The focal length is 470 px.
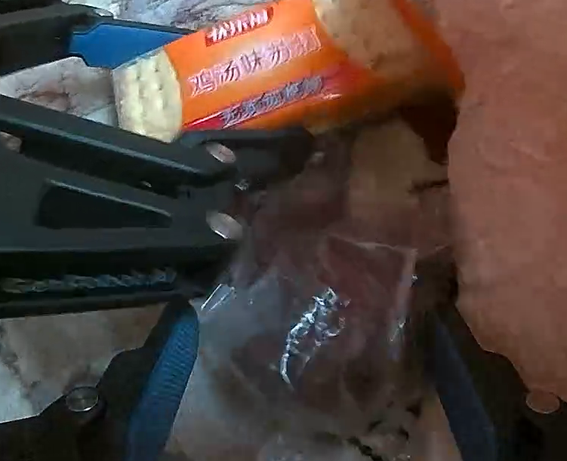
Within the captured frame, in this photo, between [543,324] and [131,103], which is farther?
[131,103]

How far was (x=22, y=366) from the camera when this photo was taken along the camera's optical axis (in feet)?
0.472

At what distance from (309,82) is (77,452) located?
0.388ft

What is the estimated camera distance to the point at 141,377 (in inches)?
3.41

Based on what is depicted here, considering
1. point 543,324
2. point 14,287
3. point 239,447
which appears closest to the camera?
point 14,287

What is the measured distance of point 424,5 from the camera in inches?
6.63

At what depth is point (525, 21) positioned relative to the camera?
7.5cm

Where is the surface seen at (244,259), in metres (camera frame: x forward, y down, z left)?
(0.145, 0.009, 0.012)

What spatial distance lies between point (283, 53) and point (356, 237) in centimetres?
6.4

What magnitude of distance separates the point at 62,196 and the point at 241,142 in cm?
5.7

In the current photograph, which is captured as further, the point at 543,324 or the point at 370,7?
the point at 370,7

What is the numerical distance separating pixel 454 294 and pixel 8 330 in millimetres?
150

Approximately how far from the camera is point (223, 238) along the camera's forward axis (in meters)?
0.092

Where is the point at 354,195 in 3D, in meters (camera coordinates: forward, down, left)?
(0.147, -0.011, -0.022)

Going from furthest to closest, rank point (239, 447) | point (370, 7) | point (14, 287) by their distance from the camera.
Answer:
point (370, 7) > point (239, 447) > point (14, 287)

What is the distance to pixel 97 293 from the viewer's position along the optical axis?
81 millimetres

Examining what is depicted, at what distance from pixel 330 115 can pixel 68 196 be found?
3.44 inches

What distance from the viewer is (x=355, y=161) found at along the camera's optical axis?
152 mm

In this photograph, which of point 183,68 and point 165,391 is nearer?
point 165,391

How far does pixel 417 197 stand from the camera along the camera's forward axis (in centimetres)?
14.2

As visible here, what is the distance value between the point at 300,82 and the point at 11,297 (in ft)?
0.341

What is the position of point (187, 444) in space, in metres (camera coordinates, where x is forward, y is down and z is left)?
(0.125, 0.063, 0.029)

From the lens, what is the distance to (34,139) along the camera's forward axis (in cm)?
8.7
